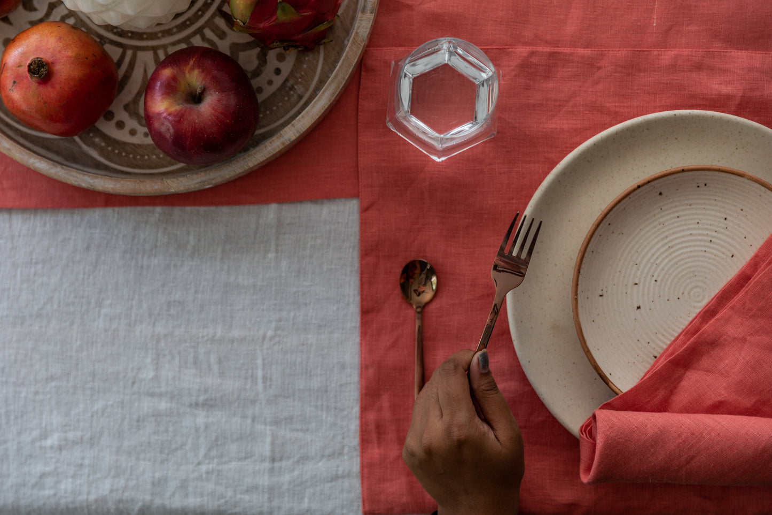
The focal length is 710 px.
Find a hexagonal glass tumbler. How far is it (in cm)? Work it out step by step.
Position in the image: (443, 97)
Opposite edges: (428, 154), (461, 39)
Size in pixels = √((461 − 428)² + (154 − 39)²) = 120 px
Actual size ≈ 8.9 cm
Distance = focal length × actual size ÷ size in pixels = 710 × 8.9 ÷ 120 = 52.7 cm
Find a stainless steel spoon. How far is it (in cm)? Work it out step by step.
Position in the image: (418, 296)
Opposite edges: (418, 259), (418, 395)
Size in pixels = 395 − 259 = 136 px
Actual size ≈ 10.4 cm
Distance = focal length × actual size ÷ size in pixels = 710 × 10.4 ÷ 136 = 54.3 cm
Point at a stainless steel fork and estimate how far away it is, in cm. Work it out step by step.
Position in the image: (508, 271)
Opposite edges: (476, 352), (525, 216)
Size in pixels = √((525 − 476)² + (352 − 216)²) = 145 px
Actual size ≈ 10.2 cm
Distance = focal length × actual size ÷ size in pixels = 710 × 10.2 ÷ 145 = 49.9 cm
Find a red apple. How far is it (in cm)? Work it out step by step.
Position in the image: (200, 107)
Opposite edges: (183, 50), (217, 161)
Size in pixels = √((217 − 183)² + (161 − 50)²) = 116 px
Actual size ≈ 8.2 cm
Distance = focal length × actual size ÷ size in pixels = 710 × 8.2 ÷ 116 = 50.2 cm
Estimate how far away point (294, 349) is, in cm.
55.8
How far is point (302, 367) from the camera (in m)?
0.558
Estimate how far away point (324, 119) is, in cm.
54.9
